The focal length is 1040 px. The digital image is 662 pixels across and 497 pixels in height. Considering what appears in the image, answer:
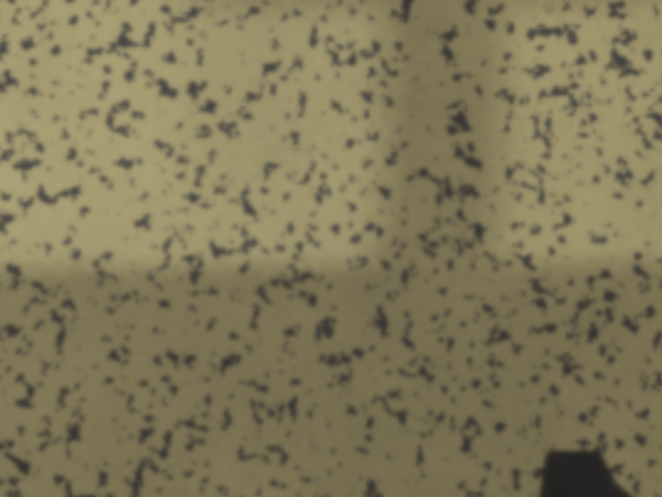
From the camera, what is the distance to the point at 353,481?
0.165 m

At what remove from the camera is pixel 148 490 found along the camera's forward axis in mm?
162

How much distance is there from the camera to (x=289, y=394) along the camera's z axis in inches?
6.51

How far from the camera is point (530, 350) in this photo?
0.169 m

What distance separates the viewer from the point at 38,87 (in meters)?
0.166

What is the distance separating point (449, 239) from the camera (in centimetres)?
17.0
